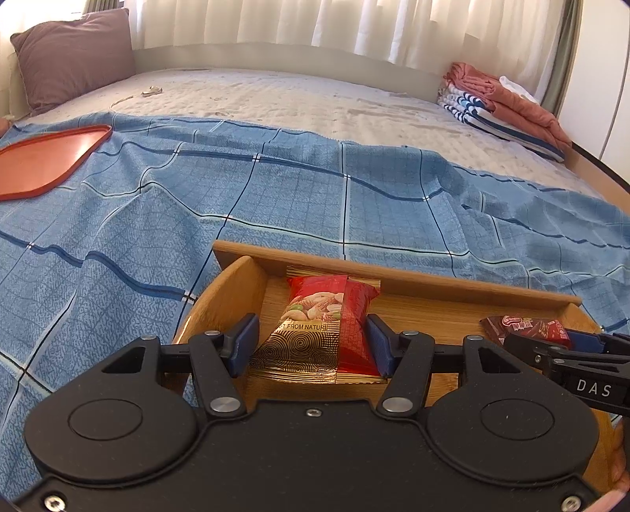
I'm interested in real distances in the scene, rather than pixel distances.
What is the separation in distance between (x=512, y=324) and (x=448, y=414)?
0.181 m

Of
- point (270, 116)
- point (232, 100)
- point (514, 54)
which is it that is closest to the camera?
point (270, 116)

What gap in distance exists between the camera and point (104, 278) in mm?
165

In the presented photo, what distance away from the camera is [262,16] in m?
0.976

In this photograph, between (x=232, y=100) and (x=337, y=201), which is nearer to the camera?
(x=337, y=201)

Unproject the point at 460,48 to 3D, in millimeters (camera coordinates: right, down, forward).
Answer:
(703, -960, 1042)

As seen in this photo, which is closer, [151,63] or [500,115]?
[500,115]

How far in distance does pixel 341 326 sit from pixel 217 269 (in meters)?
0.111

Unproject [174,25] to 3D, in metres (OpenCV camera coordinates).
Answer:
(-0.650, -1.042, 0.960)

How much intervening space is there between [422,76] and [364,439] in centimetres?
147.0

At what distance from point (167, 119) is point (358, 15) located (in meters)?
1.022

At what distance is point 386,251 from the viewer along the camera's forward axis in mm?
261

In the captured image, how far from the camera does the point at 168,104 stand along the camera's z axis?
1.925 feet

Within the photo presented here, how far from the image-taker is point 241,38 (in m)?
1.041

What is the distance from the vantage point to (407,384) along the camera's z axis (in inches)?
2.68

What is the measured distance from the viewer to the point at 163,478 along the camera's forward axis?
0.035m

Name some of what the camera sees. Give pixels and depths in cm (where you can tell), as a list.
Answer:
- blue checked cloth [276,189]: 30.6 cm
- wooden tray [433,284]: 20.8 cm
- bar [523,326]: 17.9 cm
- flat orange-red tray [44,162]
- mauve pillow [75,54]

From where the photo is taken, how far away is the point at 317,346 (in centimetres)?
12.8
